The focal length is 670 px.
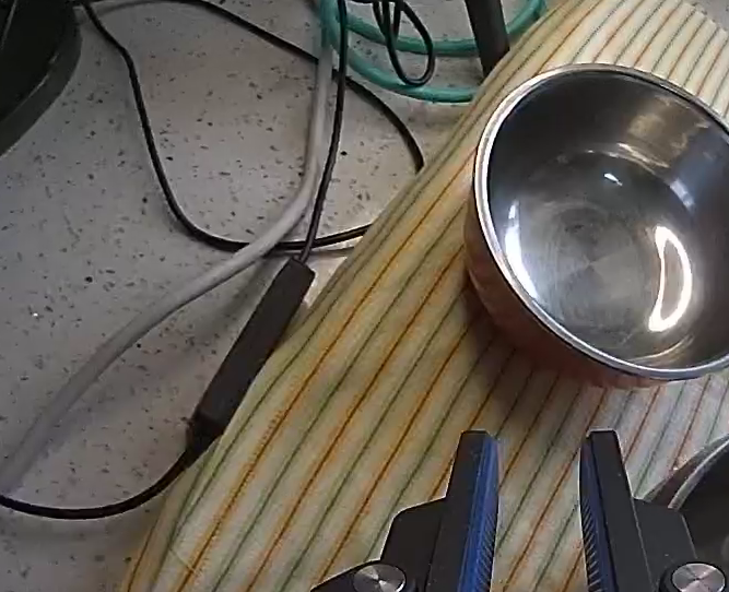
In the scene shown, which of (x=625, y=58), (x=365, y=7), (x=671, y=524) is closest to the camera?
(x=671, y=524)

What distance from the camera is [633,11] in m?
0.314

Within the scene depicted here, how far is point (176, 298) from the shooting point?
0.718ft

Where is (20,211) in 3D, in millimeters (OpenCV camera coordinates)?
(-147, -33, 255)

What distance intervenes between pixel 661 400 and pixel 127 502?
0.629 feet

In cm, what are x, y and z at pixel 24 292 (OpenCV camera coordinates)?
(-13.6, -0.1, 24.2)

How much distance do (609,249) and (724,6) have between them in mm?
301

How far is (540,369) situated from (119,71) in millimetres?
229

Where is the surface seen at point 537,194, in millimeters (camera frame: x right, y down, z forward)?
(58, -35, 223)

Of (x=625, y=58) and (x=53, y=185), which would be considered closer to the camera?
(x=53, y=185)

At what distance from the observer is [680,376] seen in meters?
0.172

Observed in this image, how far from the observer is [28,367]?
231 millimetres

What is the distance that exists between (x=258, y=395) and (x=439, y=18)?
0.229m

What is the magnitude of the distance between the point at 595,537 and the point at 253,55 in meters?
0.278

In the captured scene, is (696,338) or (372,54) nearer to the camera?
(696,338)

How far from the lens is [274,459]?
0.657 ft

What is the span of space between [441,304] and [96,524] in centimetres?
14.5

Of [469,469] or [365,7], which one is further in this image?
[365,7]

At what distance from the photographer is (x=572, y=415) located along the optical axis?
0.724ft

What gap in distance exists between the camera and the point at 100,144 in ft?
0.898

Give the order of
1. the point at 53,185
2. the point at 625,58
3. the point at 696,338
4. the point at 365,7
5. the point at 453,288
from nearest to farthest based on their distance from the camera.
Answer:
the point at 696,338, the point at 453,288, the point at 53,185, the point at 625,58, the point at 365,7

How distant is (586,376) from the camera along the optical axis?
191 millimetres

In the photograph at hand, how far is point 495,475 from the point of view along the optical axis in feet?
0.354
